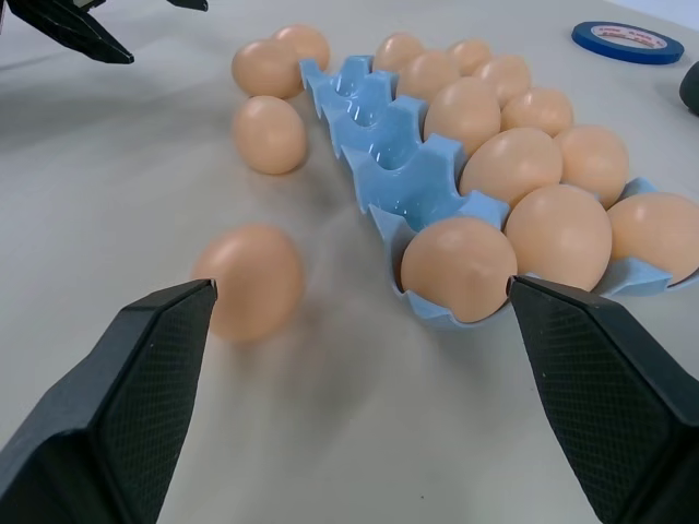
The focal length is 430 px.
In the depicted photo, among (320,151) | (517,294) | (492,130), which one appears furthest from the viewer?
(320,151)

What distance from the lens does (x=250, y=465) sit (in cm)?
13.1

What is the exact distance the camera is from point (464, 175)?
0.689 feet

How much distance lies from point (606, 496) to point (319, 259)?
151mm

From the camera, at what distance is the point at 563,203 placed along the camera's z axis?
0.175 metres

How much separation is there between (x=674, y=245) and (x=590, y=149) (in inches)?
2.45

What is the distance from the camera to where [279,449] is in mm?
136

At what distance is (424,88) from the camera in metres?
0.265

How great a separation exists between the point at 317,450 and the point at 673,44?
622 millimetres

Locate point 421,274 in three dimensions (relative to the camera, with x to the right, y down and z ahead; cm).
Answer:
(2.9, 0.6, 16.2)

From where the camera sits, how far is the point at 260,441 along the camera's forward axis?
0.451 feet

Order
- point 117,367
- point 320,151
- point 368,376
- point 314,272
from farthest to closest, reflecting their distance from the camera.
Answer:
point 320,151
point 314,272
point 368,376
point 117,367

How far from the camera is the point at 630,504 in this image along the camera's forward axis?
62mm

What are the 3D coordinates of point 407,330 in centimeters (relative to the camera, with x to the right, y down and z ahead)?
(2.6, 2.9, 17.6)

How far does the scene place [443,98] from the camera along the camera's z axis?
0.789 ft

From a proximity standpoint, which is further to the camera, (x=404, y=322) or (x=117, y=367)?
(x=404, y=322)

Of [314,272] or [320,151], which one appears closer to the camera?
[314,272]

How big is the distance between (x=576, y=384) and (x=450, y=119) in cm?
18.7

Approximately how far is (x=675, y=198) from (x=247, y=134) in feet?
0.685

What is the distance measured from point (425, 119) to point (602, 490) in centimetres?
21.8

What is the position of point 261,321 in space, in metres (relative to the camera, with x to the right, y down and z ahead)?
(-0.030, 0.023, 0.159)

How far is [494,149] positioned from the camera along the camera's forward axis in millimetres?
204

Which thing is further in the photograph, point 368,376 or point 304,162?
point 304,162
